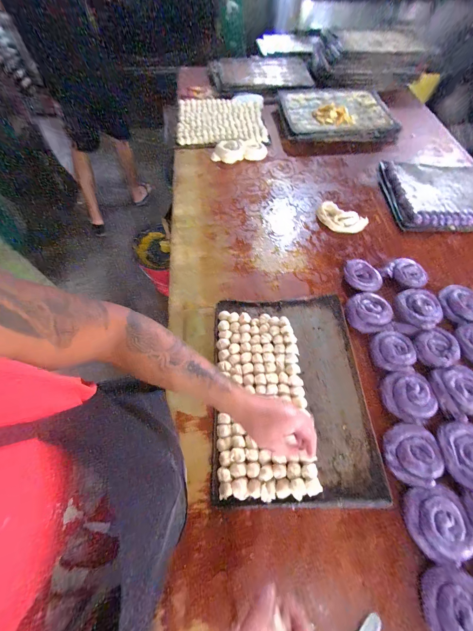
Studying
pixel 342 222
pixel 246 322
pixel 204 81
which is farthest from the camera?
pixel 204 81

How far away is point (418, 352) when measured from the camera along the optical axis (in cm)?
60.3

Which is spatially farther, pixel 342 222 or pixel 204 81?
pixel 204 81

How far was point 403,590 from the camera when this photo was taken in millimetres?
419

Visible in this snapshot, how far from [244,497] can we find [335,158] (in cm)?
119.8

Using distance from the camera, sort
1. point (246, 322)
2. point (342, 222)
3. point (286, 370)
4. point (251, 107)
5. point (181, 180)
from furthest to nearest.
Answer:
point (251, 107) > point (181, 180) > point (342, 222) > point (246, 322) > point (286, 370)

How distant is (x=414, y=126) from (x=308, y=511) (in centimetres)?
160.6

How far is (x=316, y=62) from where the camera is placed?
3.818 feet

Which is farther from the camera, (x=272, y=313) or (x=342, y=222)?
(x=342, y=222)

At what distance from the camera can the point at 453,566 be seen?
0.421 m

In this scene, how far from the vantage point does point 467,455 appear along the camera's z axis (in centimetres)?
49.8

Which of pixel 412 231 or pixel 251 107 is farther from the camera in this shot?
pixel 251 107

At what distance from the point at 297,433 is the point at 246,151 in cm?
100.7

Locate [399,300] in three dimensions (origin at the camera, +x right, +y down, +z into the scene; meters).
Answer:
(0.448, -0.040, 0.678)

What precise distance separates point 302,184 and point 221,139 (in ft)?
1.349

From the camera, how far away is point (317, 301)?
0.654m

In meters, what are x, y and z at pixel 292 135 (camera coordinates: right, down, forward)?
(0.226, -0.731, 0.999)

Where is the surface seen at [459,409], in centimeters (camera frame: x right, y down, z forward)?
(48.6, 20.4, 53.7)

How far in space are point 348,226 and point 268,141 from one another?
546 millimetres

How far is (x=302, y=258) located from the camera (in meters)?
0.774

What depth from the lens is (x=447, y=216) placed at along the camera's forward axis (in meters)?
0.809

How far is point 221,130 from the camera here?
1.027 meters

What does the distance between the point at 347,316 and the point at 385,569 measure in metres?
0.495
